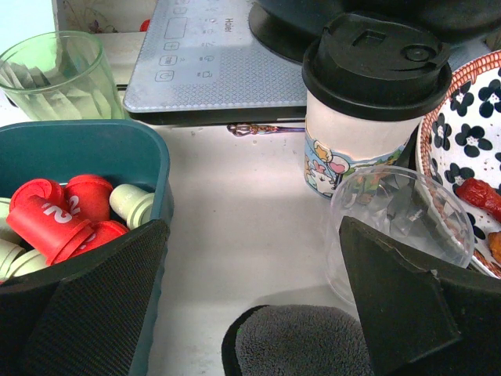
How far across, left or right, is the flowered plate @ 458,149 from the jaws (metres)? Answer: My estimate is 0.164m right.
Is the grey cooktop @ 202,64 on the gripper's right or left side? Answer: left
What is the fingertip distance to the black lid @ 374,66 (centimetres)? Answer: 11.2cm away.
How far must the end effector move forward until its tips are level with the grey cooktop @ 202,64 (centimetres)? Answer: Roughly 20.4cm ahead of the tips.
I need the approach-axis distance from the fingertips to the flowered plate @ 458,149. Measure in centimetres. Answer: Still 9.3cm.
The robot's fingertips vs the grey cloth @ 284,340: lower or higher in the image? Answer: The robot's fingertips are higher in the image.
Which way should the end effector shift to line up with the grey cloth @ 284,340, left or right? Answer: Easy: right.
